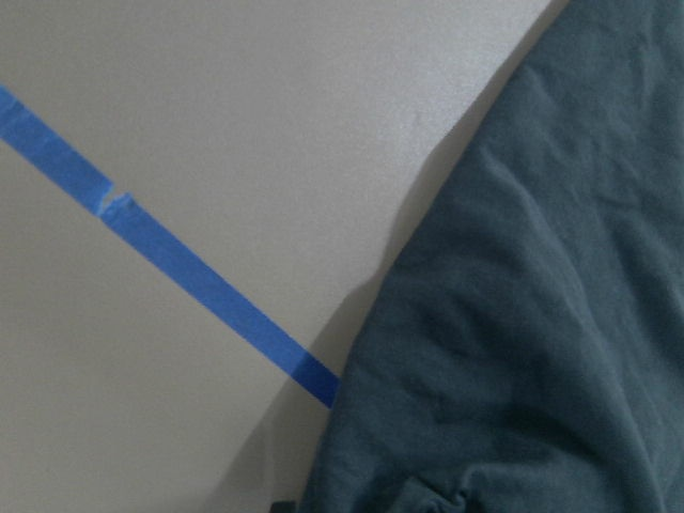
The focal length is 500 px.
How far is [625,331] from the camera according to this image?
0.742 ft

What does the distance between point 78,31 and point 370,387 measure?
0.14 meters

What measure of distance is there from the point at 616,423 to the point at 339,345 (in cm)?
11.4

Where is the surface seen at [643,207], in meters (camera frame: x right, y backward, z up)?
(0.136, -0.223, 0.023)

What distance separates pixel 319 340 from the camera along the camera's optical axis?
0.561 ft

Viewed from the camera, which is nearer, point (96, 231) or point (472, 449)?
point (96, 231)

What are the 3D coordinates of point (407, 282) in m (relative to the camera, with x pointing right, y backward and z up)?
(0.024, -0.180, -0.008)

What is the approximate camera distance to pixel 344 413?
0.17m

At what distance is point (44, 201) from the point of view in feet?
0.44

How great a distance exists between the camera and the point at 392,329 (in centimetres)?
17.9

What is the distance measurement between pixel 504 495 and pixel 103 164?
175mm

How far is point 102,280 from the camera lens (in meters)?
0.14

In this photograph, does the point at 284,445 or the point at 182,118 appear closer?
the point at 182,118

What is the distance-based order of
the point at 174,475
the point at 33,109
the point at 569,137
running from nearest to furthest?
the point at 33,109, the point at 174,475, the point at 569,137

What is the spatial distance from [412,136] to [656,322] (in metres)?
0.15

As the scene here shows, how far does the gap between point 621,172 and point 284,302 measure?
0.16 metres

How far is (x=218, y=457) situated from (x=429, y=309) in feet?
0.29

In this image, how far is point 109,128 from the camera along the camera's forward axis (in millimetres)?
137

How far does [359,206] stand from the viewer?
0.563 ft

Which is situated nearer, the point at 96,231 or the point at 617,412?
the point at 96,231

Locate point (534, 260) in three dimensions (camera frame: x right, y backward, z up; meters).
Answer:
(0.072, -0.187, 0.000)

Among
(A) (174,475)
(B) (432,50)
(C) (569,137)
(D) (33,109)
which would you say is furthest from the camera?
(C) (569,137)

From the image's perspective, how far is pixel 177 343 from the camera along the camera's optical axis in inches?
6.00
